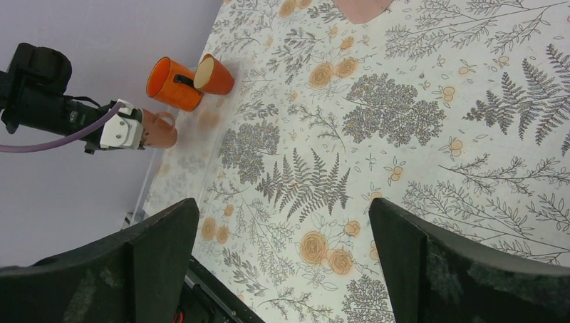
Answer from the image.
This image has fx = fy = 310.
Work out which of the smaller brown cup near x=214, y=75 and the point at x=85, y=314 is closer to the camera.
point at x=85, y=314
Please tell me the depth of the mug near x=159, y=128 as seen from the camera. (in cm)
53.7
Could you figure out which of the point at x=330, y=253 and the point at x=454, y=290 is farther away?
point at x=330, y=253
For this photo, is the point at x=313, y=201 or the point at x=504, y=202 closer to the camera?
point at x=504, y=202
